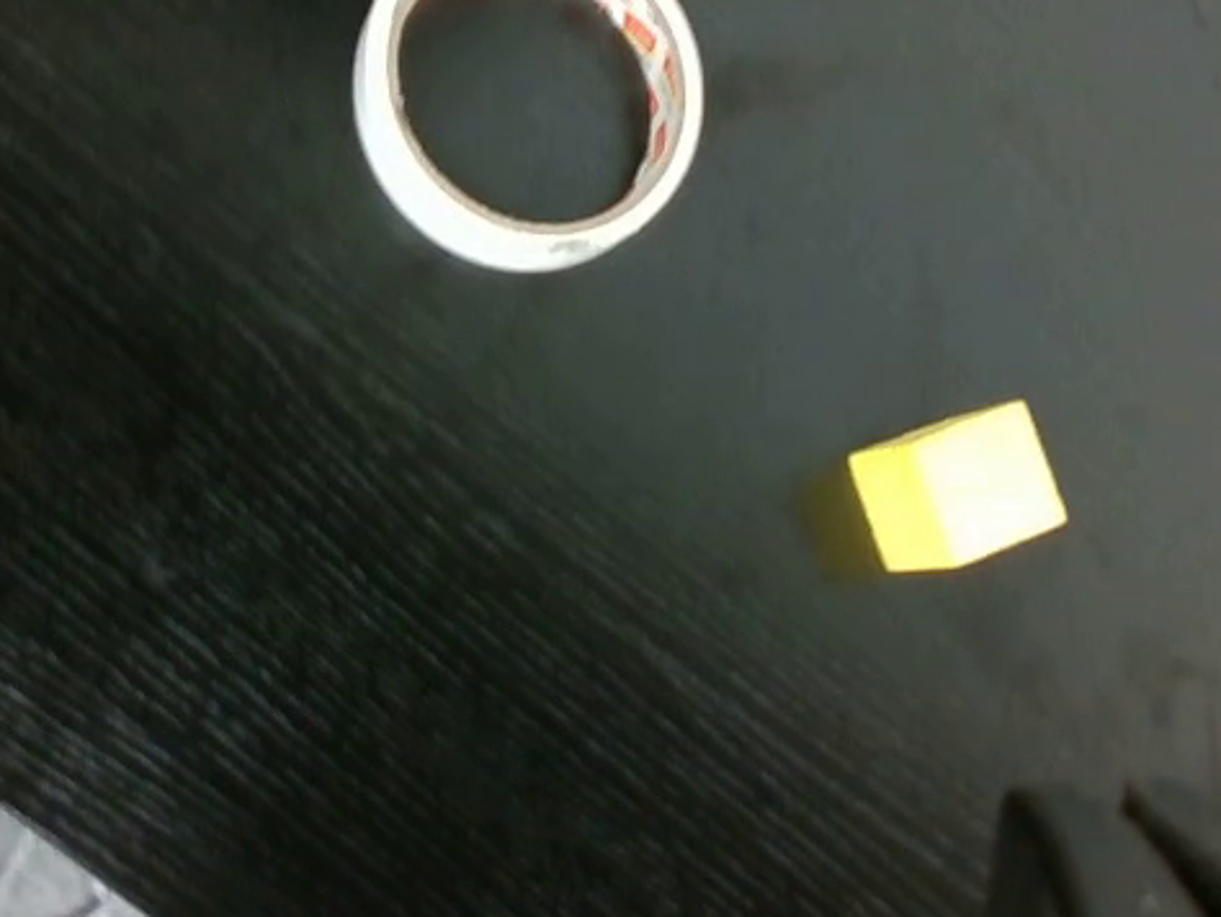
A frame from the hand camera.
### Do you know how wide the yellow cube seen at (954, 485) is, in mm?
51 millimetres.

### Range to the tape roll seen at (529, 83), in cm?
43.2 centimetres.

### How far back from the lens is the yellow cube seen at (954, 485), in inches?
16.4 inches.

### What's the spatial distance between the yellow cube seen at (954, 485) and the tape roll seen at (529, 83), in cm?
15.9 centimetres.

